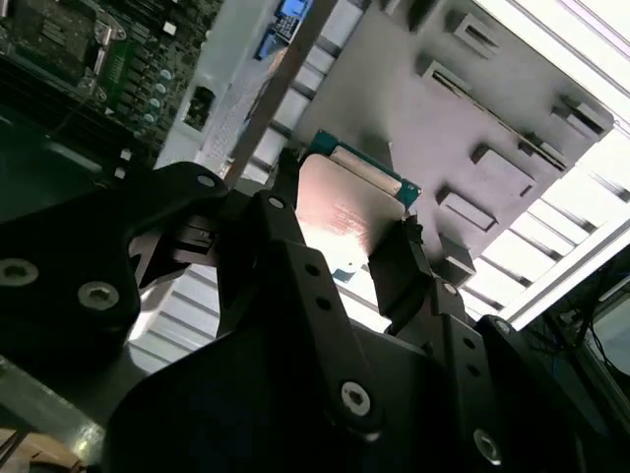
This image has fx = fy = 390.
<question>Is it the case that the surface at (591, 235) lies farther from the camera than the surface at (17, 44)? (Y/N)</question>
<answer>Y.</answer>
<question>What is the distance between the camera and the surface at (402, 112)?</question>
<answer>Approximately 32.9 centimeters.</answer>
<question>Could you tell me how far apart the surface at (402, 112) and the surface at (591, 235) really are?</question>
<answer>Approximately 22.5 centimeters.</answer>
<question>Tell me the distance from the camera to the surface at (518, 234).</question>
<answer>Approximately 38.3 centimeters.</answer>
